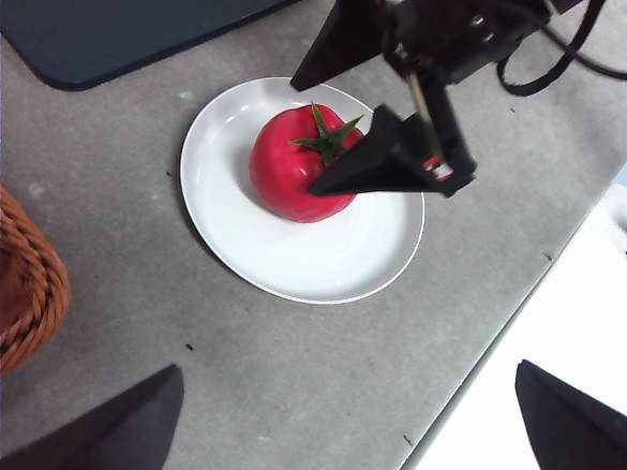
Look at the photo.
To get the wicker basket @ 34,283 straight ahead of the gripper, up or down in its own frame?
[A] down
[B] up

[A]

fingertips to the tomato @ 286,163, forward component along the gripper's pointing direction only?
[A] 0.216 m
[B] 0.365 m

[A]

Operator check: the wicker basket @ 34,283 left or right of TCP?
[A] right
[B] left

[B]

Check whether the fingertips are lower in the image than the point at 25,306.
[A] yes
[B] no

[A]

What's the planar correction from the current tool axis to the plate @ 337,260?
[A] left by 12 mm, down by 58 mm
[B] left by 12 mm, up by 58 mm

[A]

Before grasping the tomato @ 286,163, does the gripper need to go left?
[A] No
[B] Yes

[B]

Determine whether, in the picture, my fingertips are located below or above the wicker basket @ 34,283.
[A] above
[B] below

[B]

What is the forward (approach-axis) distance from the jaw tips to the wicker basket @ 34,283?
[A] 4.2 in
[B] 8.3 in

[A]

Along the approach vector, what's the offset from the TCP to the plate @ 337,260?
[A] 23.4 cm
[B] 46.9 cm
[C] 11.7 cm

[A]

